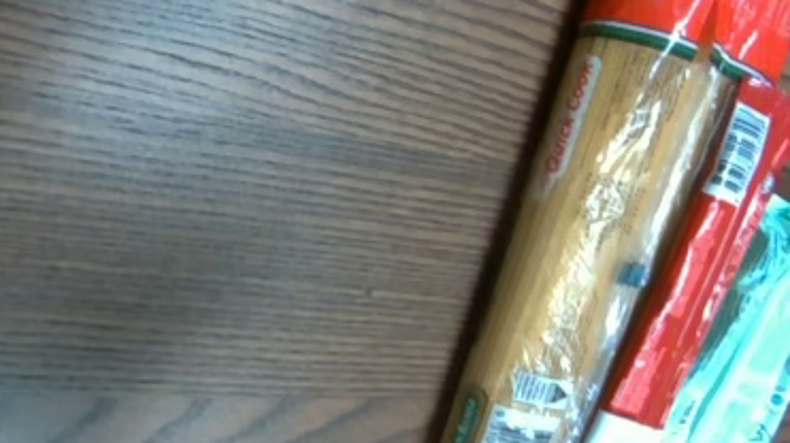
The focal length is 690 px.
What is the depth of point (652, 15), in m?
0.225
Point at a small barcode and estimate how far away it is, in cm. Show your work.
Location: (746, 133)
Edge pixels: (723, 198), (756, 110)
Size in pixels = sqrt((756 - 723)**2 + (198 - 110)**2) = 94 px
Actual size ~ 3.2 cm
Distance from the camera = focal length * actual size / size in pixels = 690 * 3.2 / 94 = 23.5 cm
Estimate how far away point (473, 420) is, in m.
0.249
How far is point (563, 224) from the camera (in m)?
0.237
